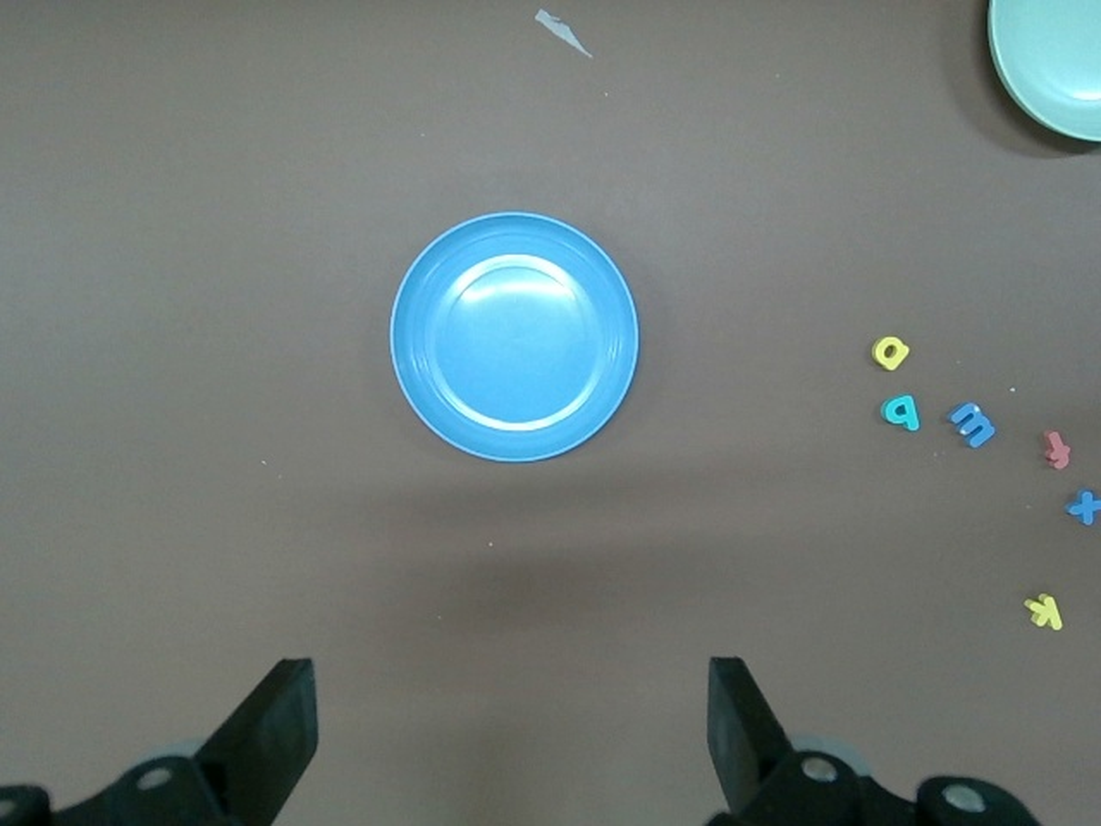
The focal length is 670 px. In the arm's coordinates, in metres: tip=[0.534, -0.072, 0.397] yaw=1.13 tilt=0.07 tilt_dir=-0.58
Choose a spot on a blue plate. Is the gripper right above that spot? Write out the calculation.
Blue plate: pixel (513, 322)
Spot straight below the gripper: (548, 418)
Error right in the picture ≈ -0.027 m
Error up in the picture ≈ 0.080 m
Picture right, in the arm's axes = (cos(yaw), sin(yaw)) = (cos(1.13), sin(1.13)) = (0.427, 0.904)
Picture up, in the arm's axes = (-sin(yaw), cos(yaw)) = (-0.904, 0.427)
Move = error right · picture right + error up · picture up = -0.027 · (0.427, 0.904) + 0.080 · (-0.904, 0.427) = (-0.084, 0.010) m
Goal = tip + move = (0.534, -0.072) + (-0.084, 0.010) = (0.450, -0.062) m
Distance to move = √((-0.084)² + 0.010²) = 0.085 m
Lined up (within 0.02 m)? 0.085 ≥ 0.02, so no
